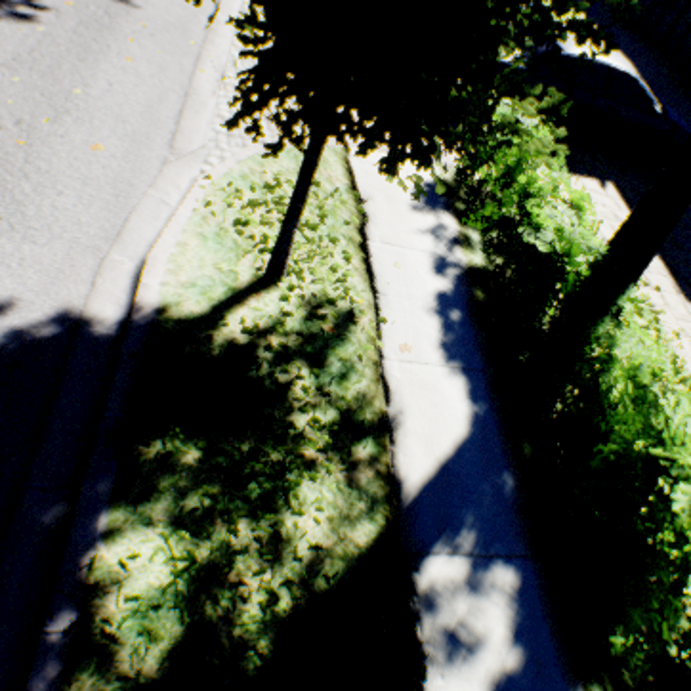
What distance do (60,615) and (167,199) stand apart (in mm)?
3902

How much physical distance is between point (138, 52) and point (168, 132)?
6.02 ft

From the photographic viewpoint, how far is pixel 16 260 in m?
5.43

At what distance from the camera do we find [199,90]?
7.90 metres

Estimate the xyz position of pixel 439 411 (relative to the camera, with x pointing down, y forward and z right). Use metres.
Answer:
(0.56, 5.45, 0.86)

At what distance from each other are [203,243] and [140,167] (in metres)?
1.34

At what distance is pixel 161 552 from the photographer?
415 centimetres

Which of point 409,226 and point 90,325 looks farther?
point 409,226

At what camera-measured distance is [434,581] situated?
4466 millimetres

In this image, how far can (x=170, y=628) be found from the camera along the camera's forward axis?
12.8 feet

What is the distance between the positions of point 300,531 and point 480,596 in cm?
134

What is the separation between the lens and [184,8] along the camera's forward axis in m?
9.33

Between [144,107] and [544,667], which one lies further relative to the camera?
[144,107]

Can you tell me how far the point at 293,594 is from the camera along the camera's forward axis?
4134mm

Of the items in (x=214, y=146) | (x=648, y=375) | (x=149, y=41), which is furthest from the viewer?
(x=149, y=41)

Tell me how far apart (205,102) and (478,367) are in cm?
487

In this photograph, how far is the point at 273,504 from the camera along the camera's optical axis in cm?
446

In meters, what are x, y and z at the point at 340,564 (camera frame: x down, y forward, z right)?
(1.43, 4.38, 0.01)

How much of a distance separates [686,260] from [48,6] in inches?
385

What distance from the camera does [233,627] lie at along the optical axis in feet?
13.1

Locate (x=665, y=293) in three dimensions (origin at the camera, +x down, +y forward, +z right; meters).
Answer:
(-0.73, 8.05, 4.52)

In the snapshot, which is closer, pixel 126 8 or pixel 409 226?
pixel 409 226

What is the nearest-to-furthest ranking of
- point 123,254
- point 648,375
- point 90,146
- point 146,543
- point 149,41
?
point 146,543 < point 648,375 < point 123,254 < point 90,146 < point 149,41
